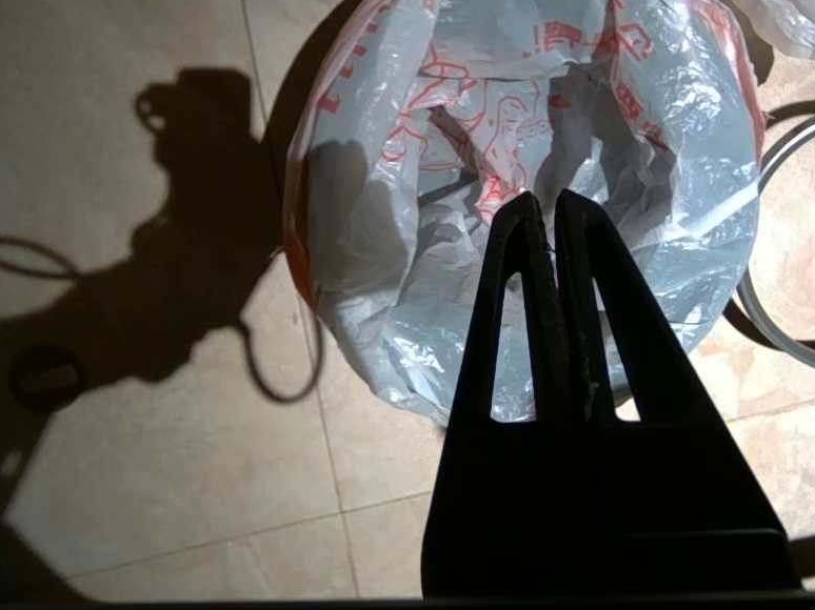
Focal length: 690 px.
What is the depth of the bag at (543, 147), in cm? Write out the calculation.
Physical size: about 26.7 cm
Endpoints: (284, 226), (753, 84)
Size in pixels = sqrt((753 - 284)^2 + (226 - 84)^2) = 490 px
Depth = focal length * physical size / size in pixels = 690 * 26.7 / 490 = 37.6 cm
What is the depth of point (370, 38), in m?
0.331
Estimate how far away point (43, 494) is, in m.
0.605
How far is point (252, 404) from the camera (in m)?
0.629
